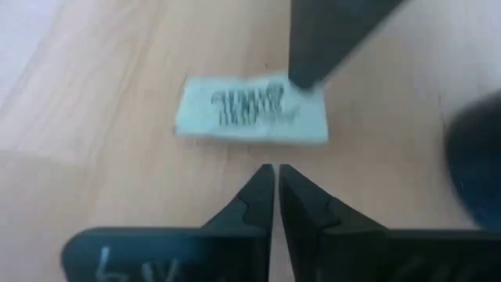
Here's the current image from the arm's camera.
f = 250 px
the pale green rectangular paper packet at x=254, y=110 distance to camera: 4 in
